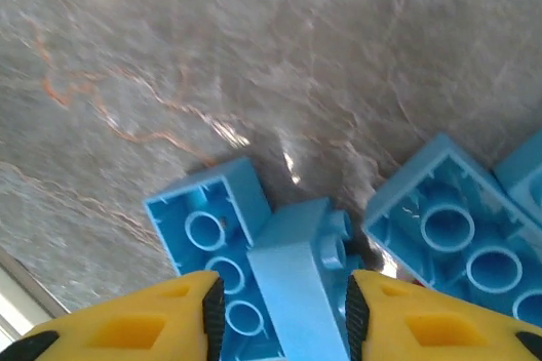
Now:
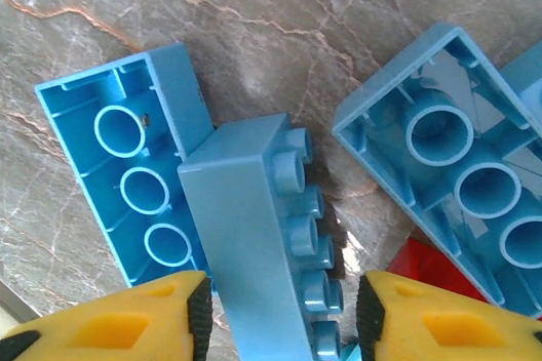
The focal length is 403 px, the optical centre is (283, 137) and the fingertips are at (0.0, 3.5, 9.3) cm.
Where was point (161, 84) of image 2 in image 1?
[235, 196]
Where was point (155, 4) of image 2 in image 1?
[221, 129]
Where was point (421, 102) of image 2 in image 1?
[430, 200]
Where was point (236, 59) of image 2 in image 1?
[285, 166]
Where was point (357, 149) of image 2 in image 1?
[383, 241]
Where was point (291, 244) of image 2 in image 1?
[338, 309]
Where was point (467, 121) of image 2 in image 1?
[468, 216]
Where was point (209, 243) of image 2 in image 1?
[275, 313]
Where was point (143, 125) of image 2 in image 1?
[222, 225]
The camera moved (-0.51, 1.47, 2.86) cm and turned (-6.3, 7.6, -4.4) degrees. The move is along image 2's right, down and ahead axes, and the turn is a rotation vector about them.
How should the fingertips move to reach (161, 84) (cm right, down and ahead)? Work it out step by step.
In image 1: (235, 196)
Lens distortion: small
Without the rotation = (235, 196) rotated by (6.3, -7.6, 4.4) degrees = (178, 146)
Parallax in y = 146 - 84 = 62 px
Pixels from centre = 146 - 137 = 9 px
Depth = (focal length · move down - pixels from centre · move ahead) / parallax = (403 · 1.47 - 9 · 2.86) / 62 = (592.41 - 25.74) / 62 = 566.67 / 62 = 9.1 cm
Right of the camera = (x - centre x) · depth / focal length = (161 - 283) · 9.1 / 403 = -2.8 cm
Down from the camera = (y - centre y) · depth / focal length = (84 - 137) · 9.1 / 403 = -1.2 cm
Offset = (right, down, depth) - fingertips = (-2.8, -1.2, 9.1) - (0.0, 3.5, 9.3) = (-2.8, -4.7, -0.2) cm
Between the fingers? no
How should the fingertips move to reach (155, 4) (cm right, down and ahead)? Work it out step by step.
In image 1: (221, 129)
Lens distortion: small
Without the rotation = (221, 129) rotated by (6.3, -7.6, 4.4) degrees = (167, 76)
Parallax in y = 76 - 4 = 72 px
Pixels from centre = 76 - 137 = -61 px
Depth = (focal length · move down - pixels from centre · move ahead) / parallax = (403 · 1.47 - (-61) · 2.86) / 72 = (592.41 - (-174.46)) / 72 = 766.87 / 72 = 10.7 cm
Right of the camera = (x - centre x) · depth / focal length = (155 - 283) · 10.7 / 403 = -3.4 cm
Down from the camera = (y - centre y) · depth / focal length = (4 - 137) · 10.7 / 403 = -3.5 cm
Offset = (right, down, depth) - fingertips = (-3.4, -3.5, 10.7) - (0.0, 3.5, 9.3) = (-3.4, -7.0, 1.4) cm
Between the fingers? no
